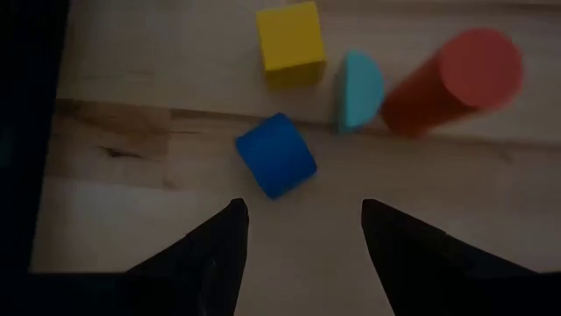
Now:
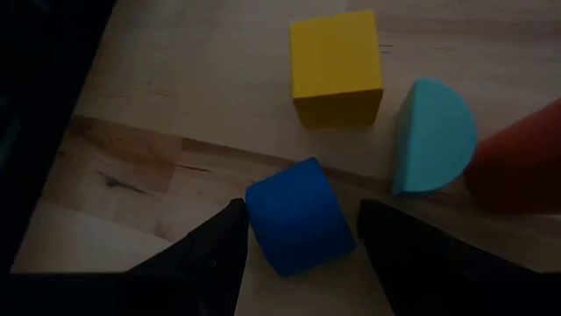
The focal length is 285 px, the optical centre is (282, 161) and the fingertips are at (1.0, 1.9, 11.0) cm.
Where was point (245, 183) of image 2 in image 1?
[231, 138]
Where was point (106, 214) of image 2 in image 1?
[114, 180]
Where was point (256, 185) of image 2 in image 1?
[242, 139]
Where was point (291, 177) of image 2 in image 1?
[268, 130]
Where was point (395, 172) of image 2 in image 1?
[338, 118]
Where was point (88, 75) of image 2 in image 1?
[64, 61]
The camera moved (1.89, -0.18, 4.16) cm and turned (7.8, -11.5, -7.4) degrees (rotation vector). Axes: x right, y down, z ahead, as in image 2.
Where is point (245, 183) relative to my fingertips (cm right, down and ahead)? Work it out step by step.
Same point in image 1: (231, 138)
Lens distortion: small
With the camera's turn undone = (231, 138) rotated by (-7.8, 11.5, 7.4) degrees = (290, 174)
Shift in x = 290 − 245 = 45 px
Pixels from centre = 290 − 282 = 8 px
Depth = (focal length × move right − pixels from centre × move ahead) ÷ shift = (285 × 1.89 − 8 × 4.16) ÷ 45 = (538.65 − 33.28) ÷ 45 = 505.37 ÷ 45 = 11.2 cm
Right of the camera = (x − centre x) × depth ÷ focal length = (245 − 282) × 11.2 ÷ 285 = -1.5 cm
Down from the camera = (y − centre y) × depth ÷ focal length = (183 − 161) × 11.2 ÷ 285 = 0.9 cm
From the fingertips = (right, down, depth) − fingertips = (-1.5, 0.9, 11.2) − (1.0, 1.9, 11.0) = (-2.5, -1.0, 0.2) cm
Between the fingers? maybe
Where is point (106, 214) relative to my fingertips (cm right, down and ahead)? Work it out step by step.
Same point in image 1: (114, 180)
Lens distortion: small
With the camera's turn undone = (114, 180) rotated by (-7.8, 11.5, 7.4) degrees = (179, 199)
Shift in x = 179 − 106 = 73 px
Pixels from centre = 179 − 282 = -103 px
Depth = (focal length × move right − pixels from centre × move ahead) ÷ shift = (285 × 1.89 − (-103) × 4.16) ÷ 73 = (538.65 − (-428.48)) ÷ 73 = 967.13 ÷ 73 = 13.2 cm
Right of the camera ≈ -8.3 cm
Down from the camera ≈ 2.5 cm
From the fingertips = (right, down, depth) − fingertips = (-8.3, 2.5, 13.2) − (1.0, 1.9, 11.0) = (-9.3, 0.6, 2.2) cm
Between the fingers? no
